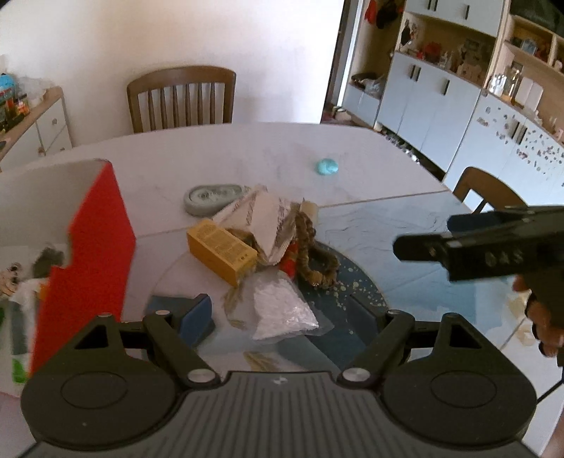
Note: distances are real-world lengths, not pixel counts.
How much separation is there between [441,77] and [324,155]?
1.88 metres

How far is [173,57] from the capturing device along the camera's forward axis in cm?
76.7

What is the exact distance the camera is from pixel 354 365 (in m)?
0.06

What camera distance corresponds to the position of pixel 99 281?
6.35 inches

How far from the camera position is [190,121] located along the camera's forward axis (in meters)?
0.95

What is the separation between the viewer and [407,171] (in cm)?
44.0

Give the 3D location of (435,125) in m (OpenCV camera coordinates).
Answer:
(1.235, -0.861, 1.689)

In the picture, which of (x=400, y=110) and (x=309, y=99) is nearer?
(x=309, y=99)

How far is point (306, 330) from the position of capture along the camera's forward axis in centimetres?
20.7

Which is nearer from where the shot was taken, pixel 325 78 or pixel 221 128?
pixel 221 128

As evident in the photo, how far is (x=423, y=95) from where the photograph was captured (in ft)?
5.53

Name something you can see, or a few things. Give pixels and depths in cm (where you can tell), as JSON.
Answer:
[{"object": "dark speckled round mat", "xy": [356, 289]}, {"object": "tabletop", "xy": [268, 155], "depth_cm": 40.4}]

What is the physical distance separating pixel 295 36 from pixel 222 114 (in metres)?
0.47

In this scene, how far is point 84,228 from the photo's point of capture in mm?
144

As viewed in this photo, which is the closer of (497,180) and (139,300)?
(139,300)

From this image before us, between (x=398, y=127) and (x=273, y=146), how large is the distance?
2126mm

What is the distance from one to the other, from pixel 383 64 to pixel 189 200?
109.69 inches

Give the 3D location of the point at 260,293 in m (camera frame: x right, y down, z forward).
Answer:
(-0.015, 0.049, 0.213)
